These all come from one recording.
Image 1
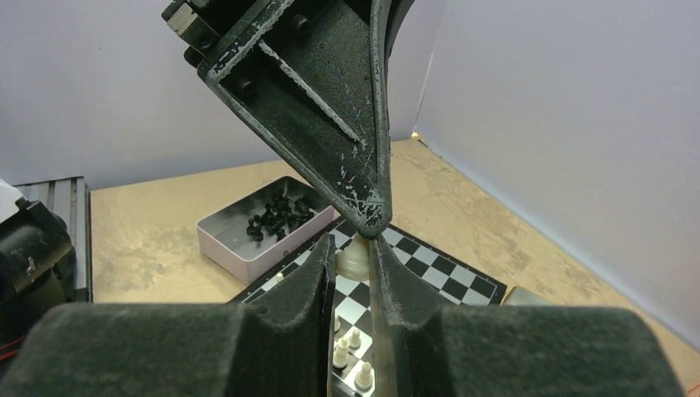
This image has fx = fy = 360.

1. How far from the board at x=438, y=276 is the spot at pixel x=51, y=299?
469 mm
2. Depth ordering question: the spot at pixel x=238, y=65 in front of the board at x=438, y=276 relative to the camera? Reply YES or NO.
YES
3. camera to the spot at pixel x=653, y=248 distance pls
543 mm
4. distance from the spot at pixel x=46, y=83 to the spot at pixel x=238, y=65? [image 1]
583 mm
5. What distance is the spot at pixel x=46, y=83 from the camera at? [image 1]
515 mm
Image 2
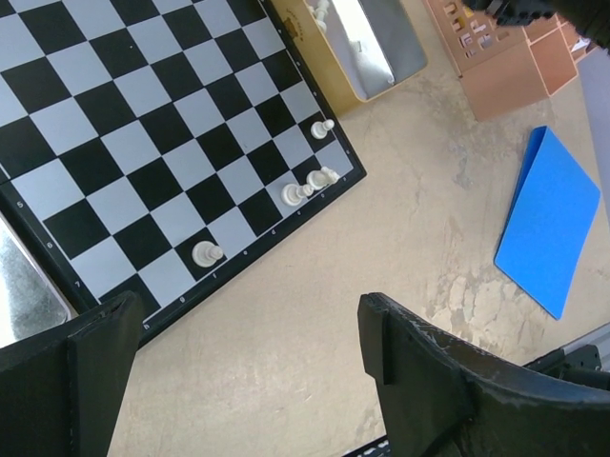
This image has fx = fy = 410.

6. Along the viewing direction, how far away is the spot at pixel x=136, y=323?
138 mm
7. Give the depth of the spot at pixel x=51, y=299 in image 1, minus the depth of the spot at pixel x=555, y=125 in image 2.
-274 mm
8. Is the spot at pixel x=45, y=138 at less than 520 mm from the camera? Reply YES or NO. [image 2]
YES
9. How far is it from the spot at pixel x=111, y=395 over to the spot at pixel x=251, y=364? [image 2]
237 mm
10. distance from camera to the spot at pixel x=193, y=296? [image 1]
463 mm
